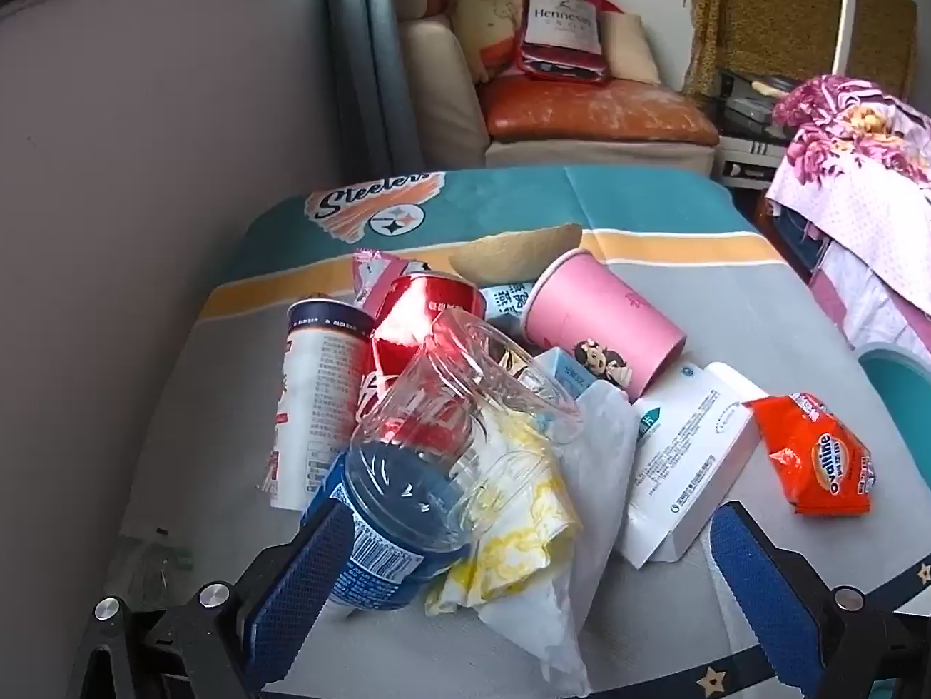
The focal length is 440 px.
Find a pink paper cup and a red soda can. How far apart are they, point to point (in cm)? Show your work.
Pink paper cup: pixel (578, 308), depth ≈ 25.3 cm
Red soda can: pixel (416, 298), depth ≈ 22.8 cm
Difference in the image plane ≈ 9.0 cm
Depth difference = 25.3 − 22.8 = 2.5 cm
Straight-line distance = √(difference in the image plane² + depth difference²) = √(9.0² + 2.5²) = 9.3 cm
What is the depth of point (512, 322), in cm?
27.3
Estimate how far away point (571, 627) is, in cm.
14.4
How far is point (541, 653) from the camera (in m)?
0.14
